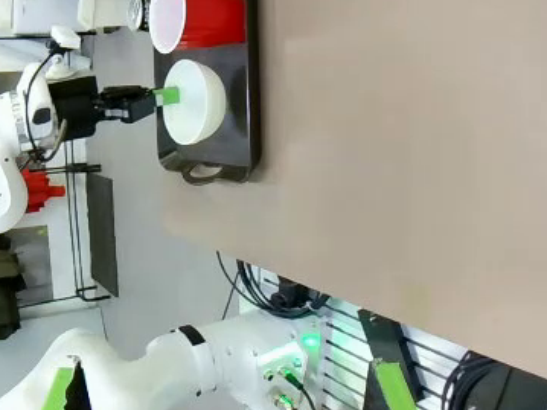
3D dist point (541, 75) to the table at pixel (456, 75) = 8 cm.
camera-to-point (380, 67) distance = 53 cm.
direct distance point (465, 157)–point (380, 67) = 13 cm.
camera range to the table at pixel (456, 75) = 46 cm.
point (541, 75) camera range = 39 cm.
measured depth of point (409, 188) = 52 cm.
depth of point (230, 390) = 84 cm.
